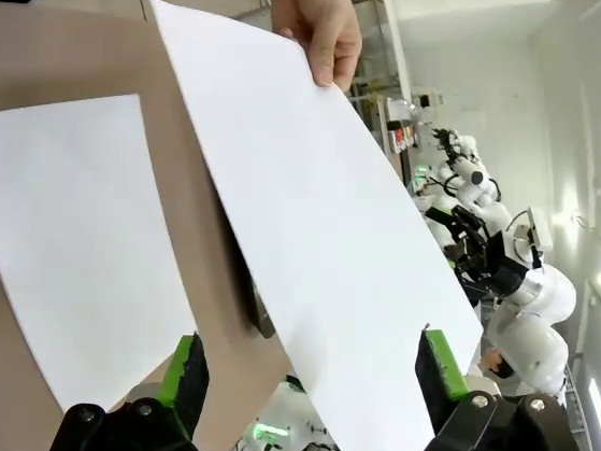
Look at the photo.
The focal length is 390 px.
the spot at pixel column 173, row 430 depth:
9 centimetres
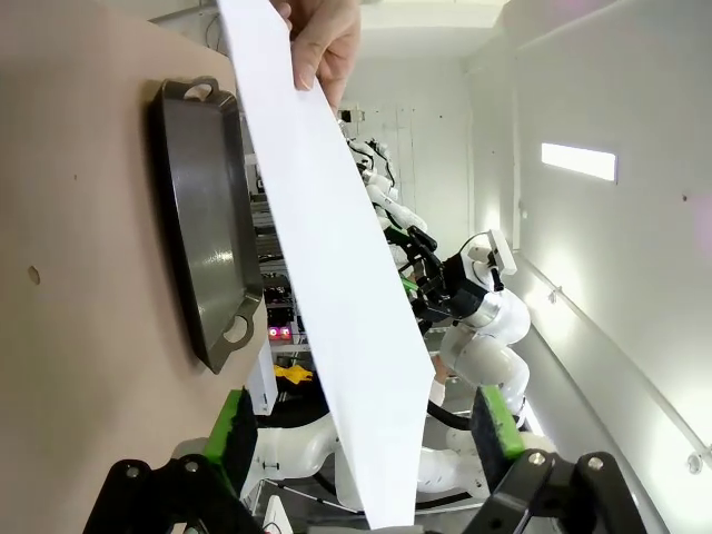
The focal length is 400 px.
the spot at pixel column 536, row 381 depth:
345 centimetres
